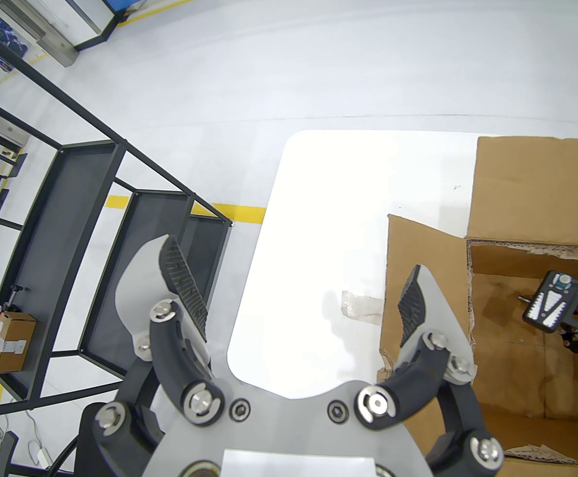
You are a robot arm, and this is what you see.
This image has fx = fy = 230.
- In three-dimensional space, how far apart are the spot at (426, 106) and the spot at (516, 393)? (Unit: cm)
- 133.1 centimeters
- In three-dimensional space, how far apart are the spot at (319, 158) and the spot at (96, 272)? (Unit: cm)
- 168.7 centimeters
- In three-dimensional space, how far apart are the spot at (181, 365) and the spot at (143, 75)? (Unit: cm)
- 275.7 centimeters
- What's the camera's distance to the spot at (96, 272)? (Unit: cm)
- 146.6 centimeters
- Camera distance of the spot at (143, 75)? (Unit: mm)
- 2009 millimeters
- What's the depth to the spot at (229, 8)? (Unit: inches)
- 78.6 inches
